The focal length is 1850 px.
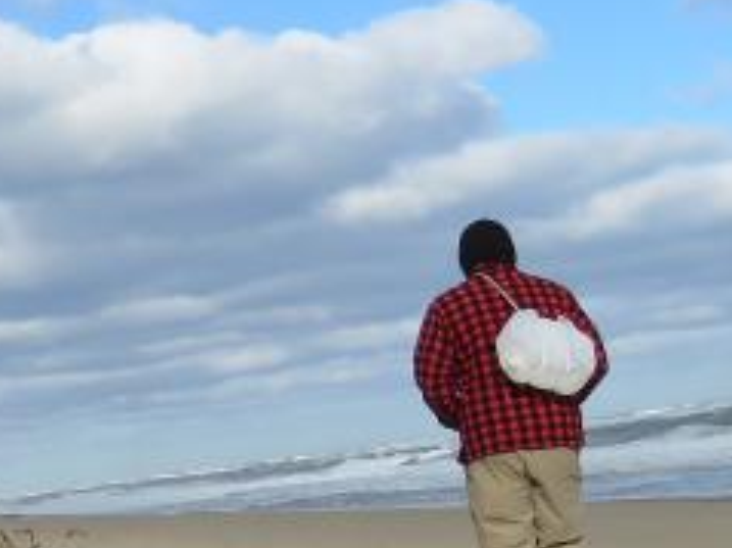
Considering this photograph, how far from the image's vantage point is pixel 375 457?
4252 centimetres

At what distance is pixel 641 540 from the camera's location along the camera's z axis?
13635 mm

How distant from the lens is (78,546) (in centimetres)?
1371

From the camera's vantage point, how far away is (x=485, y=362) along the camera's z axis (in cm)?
705

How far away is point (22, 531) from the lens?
13788 millimetres

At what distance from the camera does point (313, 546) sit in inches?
528
